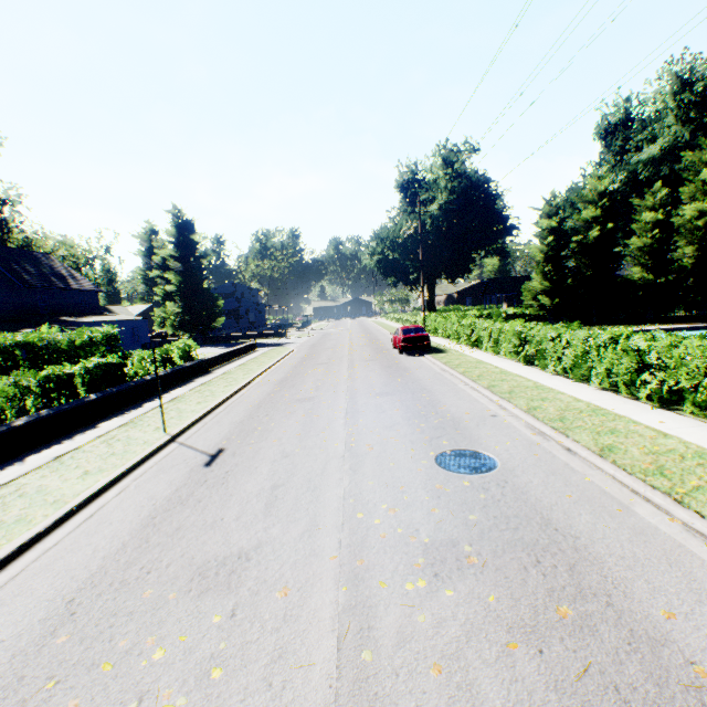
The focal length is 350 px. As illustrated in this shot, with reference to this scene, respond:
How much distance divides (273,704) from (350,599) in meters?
1.12

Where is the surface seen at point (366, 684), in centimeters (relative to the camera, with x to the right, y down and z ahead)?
(10, 265, 283)

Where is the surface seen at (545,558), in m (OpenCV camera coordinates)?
(2.20, 2.35, 4.05)

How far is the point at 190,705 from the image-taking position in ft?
9.06

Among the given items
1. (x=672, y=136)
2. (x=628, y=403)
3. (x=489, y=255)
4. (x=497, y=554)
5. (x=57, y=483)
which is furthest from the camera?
(x=489, y=255)

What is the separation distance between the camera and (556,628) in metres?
3.20

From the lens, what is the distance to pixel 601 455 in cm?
627

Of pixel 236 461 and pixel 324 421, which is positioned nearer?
pixel 236 461

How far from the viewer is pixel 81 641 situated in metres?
3.40

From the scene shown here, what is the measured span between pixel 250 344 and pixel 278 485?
917 inches

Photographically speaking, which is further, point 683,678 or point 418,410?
point 418,410

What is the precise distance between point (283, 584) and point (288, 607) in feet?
1.06

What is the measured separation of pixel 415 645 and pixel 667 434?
6902 millimetres

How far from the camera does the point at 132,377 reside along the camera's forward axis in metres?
15.4

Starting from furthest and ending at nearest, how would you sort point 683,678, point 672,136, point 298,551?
point 672,136
point 298,551
point 683,678

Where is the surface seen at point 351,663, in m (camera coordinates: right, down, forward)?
(-0.01, 2.63, 3.00)

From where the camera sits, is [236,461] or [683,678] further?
[236,461]

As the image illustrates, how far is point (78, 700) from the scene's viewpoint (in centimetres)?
285

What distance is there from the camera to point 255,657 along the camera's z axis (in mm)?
3109

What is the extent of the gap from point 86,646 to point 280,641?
1848 millimetres

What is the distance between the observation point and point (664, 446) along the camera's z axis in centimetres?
645

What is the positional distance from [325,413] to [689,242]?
42.2 metres

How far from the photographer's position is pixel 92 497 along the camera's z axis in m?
6.16
